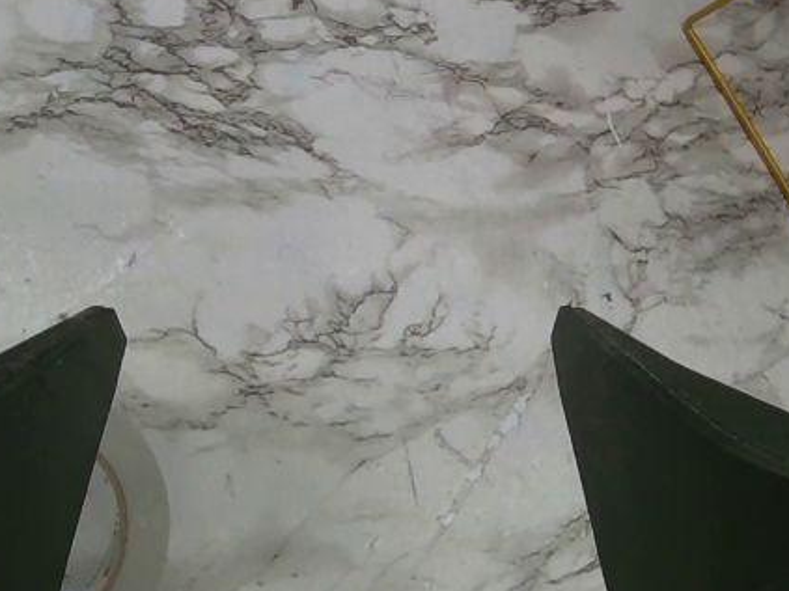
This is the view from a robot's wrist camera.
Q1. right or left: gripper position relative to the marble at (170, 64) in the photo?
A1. right

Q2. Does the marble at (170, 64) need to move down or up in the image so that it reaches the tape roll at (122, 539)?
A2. down

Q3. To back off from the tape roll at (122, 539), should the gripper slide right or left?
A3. right

